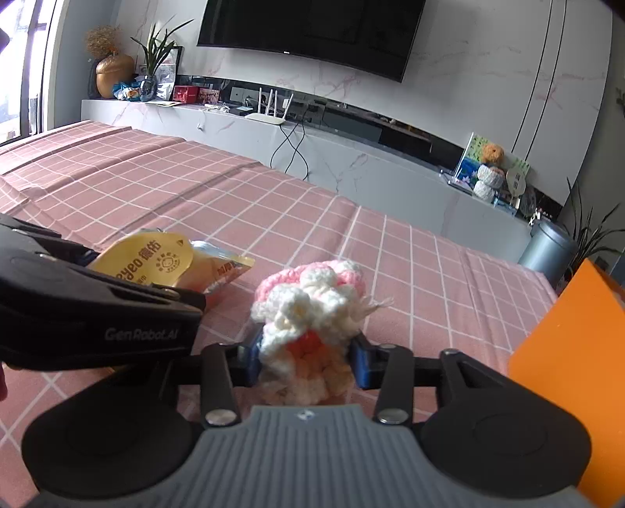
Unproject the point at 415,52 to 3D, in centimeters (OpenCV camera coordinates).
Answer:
(52.5, -104.1, 109.7)

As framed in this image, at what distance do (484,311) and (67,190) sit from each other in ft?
1.61

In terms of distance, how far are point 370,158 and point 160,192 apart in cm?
110.6

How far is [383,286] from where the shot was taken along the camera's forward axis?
252 millimetres

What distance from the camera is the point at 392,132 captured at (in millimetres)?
1376

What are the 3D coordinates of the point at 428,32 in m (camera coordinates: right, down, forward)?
(0.588, -1.143, 1.012)

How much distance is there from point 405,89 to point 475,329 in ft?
4.59

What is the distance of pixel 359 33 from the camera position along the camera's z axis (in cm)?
104.6

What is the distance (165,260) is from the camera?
15.5 cm

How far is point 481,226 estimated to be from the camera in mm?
1217

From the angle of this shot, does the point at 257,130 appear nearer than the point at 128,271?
No

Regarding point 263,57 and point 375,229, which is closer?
point 375,229

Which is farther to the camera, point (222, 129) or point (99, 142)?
point (222, 129)

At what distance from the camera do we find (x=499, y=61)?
3.148 ft

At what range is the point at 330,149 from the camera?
1.27m

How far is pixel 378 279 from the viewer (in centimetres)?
26.0

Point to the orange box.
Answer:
(566, 351)

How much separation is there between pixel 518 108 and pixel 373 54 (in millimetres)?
793
